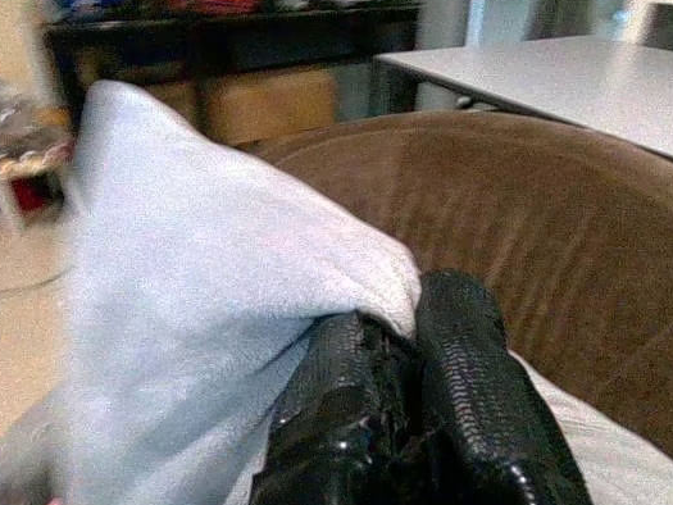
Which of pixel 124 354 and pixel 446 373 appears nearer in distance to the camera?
pixel 446 373

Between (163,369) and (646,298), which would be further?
(646,298)

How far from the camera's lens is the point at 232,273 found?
0.094m

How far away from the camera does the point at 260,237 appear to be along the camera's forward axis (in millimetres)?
98

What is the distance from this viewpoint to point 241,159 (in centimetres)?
14.2

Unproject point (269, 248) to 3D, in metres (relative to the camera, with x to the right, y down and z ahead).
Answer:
(-0.012, -0.001, 0.095)

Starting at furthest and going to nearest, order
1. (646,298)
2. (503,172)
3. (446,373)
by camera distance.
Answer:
(503,172) → (646,298) → (446,373)

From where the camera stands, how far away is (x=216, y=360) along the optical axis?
9.2cm

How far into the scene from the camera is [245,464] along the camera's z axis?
0.304 ft

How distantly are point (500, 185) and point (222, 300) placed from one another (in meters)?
0.619

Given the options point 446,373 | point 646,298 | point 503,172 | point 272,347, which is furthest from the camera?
point 503,172

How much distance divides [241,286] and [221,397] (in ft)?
0.066

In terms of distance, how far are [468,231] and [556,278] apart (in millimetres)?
135

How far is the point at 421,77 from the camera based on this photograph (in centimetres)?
99.9

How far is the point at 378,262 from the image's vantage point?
8.8 cm

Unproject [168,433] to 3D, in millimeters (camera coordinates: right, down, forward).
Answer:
(-31, 33, 96)

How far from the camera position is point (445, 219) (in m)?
0.697

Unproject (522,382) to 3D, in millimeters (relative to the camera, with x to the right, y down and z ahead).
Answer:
(23, 16, 64)

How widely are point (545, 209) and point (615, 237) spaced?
0.090m

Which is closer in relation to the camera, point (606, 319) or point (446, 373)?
point (446, 373)

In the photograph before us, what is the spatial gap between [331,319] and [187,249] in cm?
3.8

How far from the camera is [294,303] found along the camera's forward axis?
0.279ft
